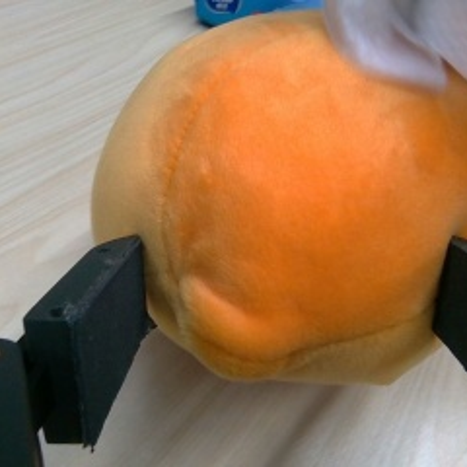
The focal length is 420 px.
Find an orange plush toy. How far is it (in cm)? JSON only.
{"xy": [308, 195], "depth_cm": 8.0}
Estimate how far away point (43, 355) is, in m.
0.065
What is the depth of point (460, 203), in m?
0.090
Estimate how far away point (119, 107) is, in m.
0.270
